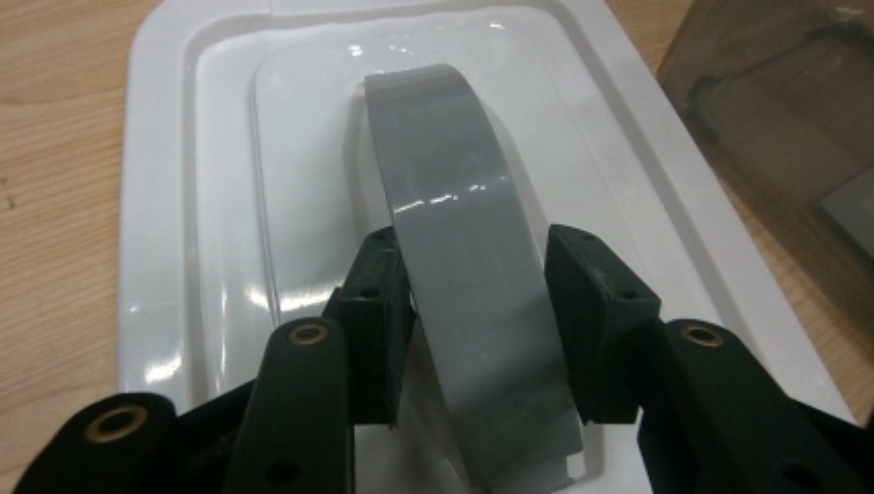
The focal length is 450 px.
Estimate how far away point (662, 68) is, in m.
0.175
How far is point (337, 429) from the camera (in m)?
0.053
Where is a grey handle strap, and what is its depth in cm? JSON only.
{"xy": [468, 278], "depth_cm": 8.8}
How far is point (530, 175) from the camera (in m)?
0.148
